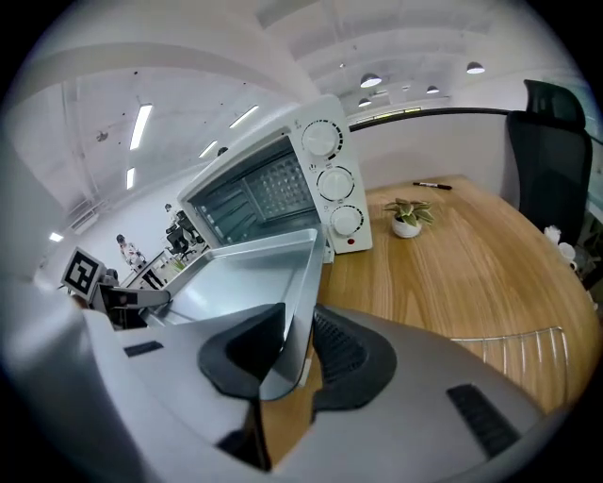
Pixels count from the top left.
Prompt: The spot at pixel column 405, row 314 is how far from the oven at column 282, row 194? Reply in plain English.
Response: A string stretched from the oven at column 282, row 194 to the spot at pixel column 405, row 314 would measure 48.2cm.

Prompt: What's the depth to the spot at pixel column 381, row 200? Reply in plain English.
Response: Looking through the camera, the spot at pixel column 381, row 200 is about 42.3cm away.

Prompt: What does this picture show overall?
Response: A gripper holds a metal tray in front of a white toaster oven on a wooden table in a bright indoor space.

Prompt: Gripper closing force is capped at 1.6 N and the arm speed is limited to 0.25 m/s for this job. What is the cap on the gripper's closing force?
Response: The gripper's closing force is capped at 1.6 N.

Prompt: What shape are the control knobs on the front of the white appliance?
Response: The knobs are round.

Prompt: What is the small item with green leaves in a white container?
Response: A potted plant

